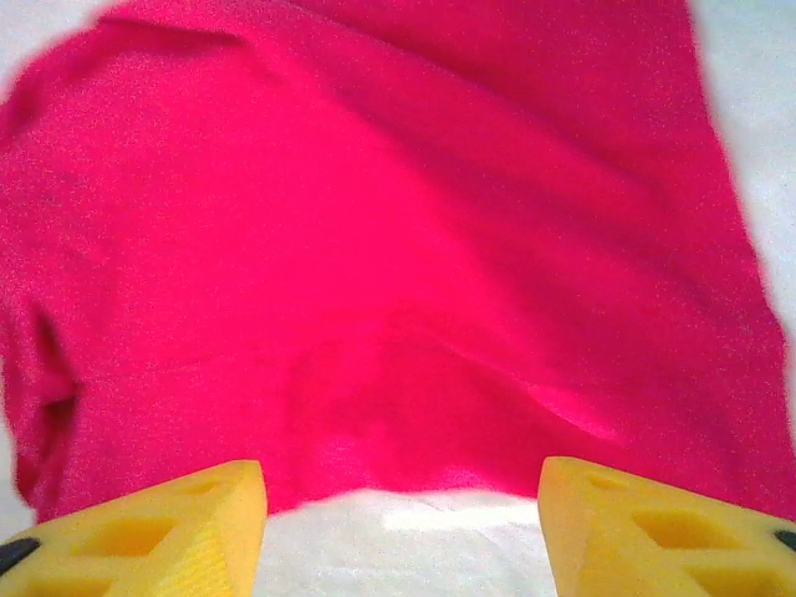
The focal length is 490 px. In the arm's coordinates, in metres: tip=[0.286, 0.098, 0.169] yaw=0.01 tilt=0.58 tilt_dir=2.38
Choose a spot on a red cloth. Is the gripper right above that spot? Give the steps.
Red cloth: pixel (396, 245)
Where the gripper would land: (533, 355)
Error right in the picture ≈ -0.070 m
Error up in the picture ≈ 0.052 m
Picture right, in the arm's axes = (cos(yaw), sin(yaw)) = (cos(0.01), sin(0.01)) = (1.000, 0.010)
Picture up, in the arm's axes = (-sin(yaw), cos(yaw)) = (-0.010, 1.000)
Move = error right * picture right + error up * picture up = -0.070 * (1.000, 0.010) + 0.052 * (-0.010, 1.000) = (-0.071, 0.051) m
Target = tip + move = (0.286, 0.098) + (-0.071, 0.051) = (0.215, 0.149) m
Length of the move = sqrt((-0.071)^2 + 0.051^2) = 0.087 m
Lined up (within 0.02 m)? 0.087 >= 0.02, so no
